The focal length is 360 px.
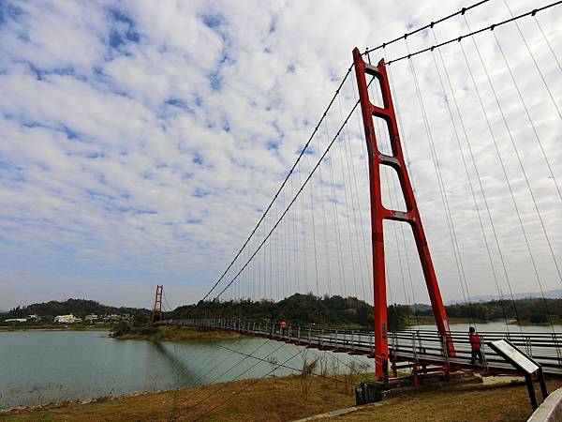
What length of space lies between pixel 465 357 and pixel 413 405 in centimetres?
293

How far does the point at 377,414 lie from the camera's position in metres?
8.41

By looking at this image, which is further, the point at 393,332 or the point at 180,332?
the point at 180,332

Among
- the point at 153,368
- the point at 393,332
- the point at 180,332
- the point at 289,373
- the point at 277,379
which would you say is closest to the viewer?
the point at 393,332

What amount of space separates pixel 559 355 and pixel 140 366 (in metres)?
31.6

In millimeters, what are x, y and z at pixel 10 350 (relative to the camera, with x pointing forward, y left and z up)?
(45969, 34119, -17562)

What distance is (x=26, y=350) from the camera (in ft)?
150

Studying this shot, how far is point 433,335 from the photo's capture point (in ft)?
39.6

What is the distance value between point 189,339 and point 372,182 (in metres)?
53.8

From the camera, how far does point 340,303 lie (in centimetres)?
4809

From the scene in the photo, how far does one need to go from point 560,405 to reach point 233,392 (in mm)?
16646

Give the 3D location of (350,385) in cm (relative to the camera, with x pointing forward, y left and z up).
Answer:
(1892, -363, -908)

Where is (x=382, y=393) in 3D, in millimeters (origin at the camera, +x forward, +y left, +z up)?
(10969, -3062, -5489)

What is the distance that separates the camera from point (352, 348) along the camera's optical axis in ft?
45.2

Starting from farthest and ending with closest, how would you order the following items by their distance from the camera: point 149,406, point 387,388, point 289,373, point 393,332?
point 289,373 > point 149,406 > point 393,332 > point 387,388

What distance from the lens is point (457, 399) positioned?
890 centimetres

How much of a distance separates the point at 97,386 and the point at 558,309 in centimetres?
3033

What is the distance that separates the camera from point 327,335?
1750 cm

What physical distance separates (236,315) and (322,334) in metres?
31.2

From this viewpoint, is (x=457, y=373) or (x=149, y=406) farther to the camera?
(x=149, y=406)

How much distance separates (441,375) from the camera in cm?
1195

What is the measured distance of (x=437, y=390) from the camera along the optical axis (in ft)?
36.4

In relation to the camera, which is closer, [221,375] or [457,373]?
[457,373]
